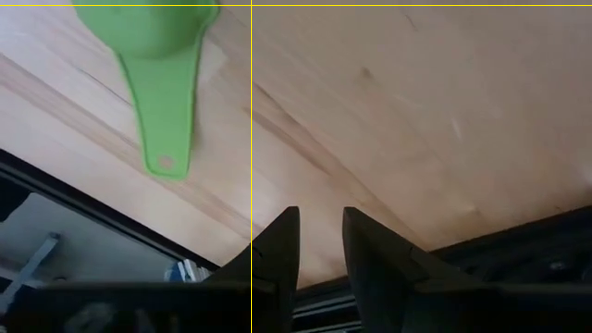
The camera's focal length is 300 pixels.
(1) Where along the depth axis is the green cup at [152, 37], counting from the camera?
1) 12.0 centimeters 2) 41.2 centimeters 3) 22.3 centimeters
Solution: 1
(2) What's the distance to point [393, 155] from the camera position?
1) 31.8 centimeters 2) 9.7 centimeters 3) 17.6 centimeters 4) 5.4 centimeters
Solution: 3
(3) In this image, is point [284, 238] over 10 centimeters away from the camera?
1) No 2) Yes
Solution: 1
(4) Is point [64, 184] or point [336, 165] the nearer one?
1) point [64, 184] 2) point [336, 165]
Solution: 2
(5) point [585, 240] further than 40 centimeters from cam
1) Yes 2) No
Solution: 2
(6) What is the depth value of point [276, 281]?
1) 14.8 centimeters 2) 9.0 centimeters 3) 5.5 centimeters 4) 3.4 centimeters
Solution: 3
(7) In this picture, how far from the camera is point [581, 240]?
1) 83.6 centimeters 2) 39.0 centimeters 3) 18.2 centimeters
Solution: 3
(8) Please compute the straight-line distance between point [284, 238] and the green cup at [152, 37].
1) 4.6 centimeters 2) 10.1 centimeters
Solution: 2
